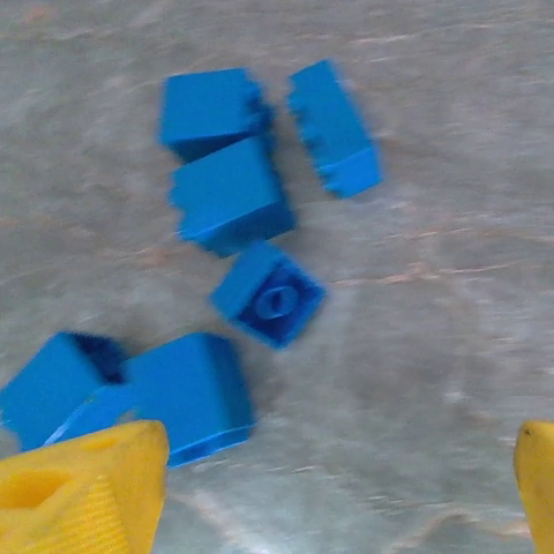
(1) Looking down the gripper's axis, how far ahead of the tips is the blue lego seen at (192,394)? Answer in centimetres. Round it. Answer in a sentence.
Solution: Along the gripper's pointing direction, the blue lego seen at (192,394) lies ahead of the fingertips by 6 cm.
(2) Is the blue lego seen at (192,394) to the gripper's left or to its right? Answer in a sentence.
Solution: In this image, the blue lego seen at (192,394) sits on the gripper's left.
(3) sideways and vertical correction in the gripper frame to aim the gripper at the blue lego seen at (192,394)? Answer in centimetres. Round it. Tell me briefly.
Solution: You'd move 5 cm left and 4 cm down.
